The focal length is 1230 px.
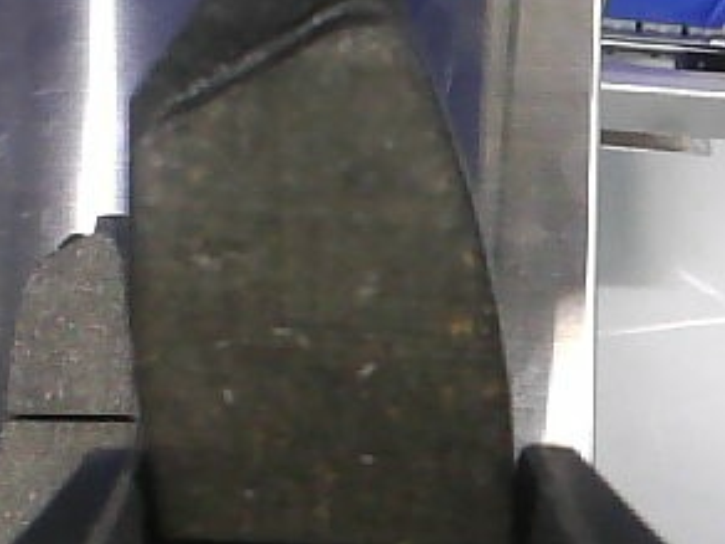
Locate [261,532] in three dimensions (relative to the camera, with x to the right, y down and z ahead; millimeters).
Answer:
(-10, 26, 122)

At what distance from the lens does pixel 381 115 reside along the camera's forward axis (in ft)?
0.383

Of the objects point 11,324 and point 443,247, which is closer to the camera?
point 443,247

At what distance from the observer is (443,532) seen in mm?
119

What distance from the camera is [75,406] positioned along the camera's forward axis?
0.306 m

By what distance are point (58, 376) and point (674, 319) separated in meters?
0.872

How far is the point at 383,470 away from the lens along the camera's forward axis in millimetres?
121

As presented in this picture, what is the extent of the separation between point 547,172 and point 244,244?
0.736 ft

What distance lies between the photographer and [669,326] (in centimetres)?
110.4

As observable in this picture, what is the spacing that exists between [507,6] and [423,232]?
0.819ft

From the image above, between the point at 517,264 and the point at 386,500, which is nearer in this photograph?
the point at 386,500

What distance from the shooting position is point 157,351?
120 mm

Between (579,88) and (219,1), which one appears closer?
(219,1)

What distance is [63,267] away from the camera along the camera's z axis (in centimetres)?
32.2

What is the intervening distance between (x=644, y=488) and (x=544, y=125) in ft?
2.509

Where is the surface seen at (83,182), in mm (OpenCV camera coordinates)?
(-78, -25, 340)

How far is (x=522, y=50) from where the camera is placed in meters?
0.349

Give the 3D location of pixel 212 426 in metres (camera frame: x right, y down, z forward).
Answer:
(-0.015, 0.015, 0.122)

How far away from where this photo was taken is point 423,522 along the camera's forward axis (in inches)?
4.72

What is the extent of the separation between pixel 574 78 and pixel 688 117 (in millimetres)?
597
